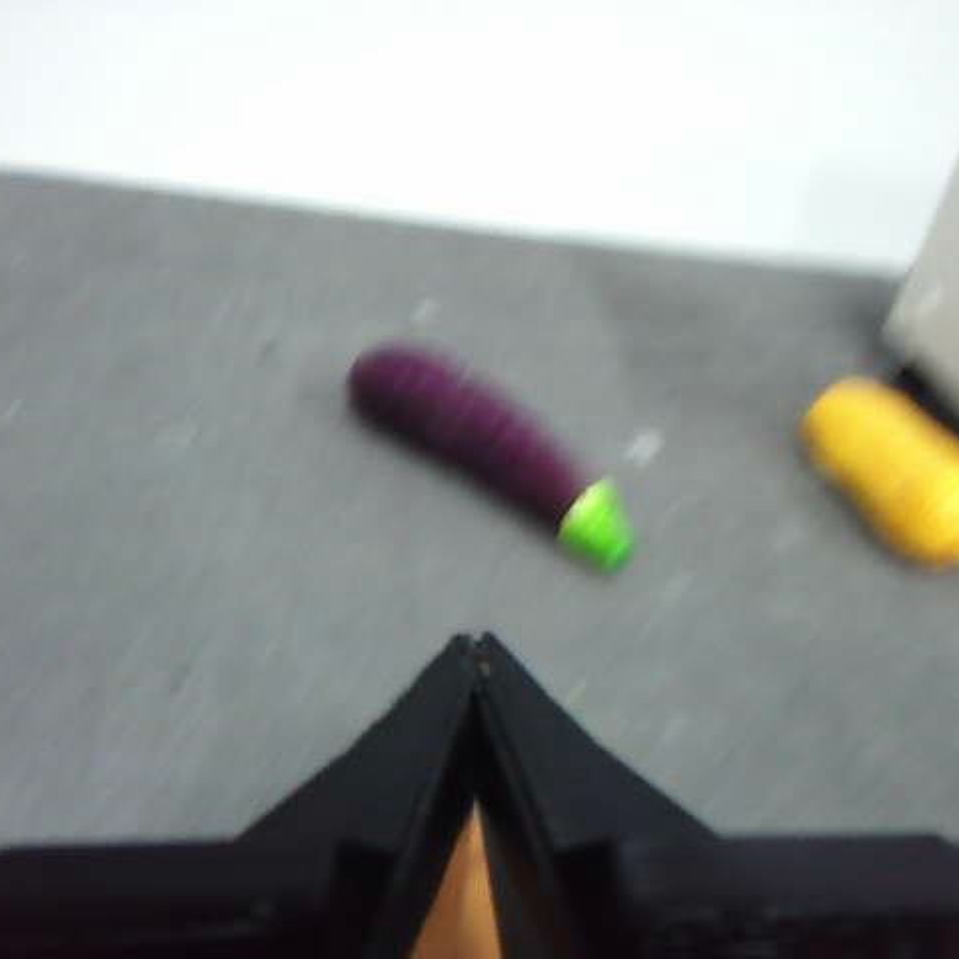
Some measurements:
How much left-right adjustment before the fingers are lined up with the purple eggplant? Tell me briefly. Around 0.007 meters to the right.
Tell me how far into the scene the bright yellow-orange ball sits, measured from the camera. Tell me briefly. Depth: 0.422 meters.
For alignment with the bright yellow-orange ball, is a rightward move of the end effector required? yes
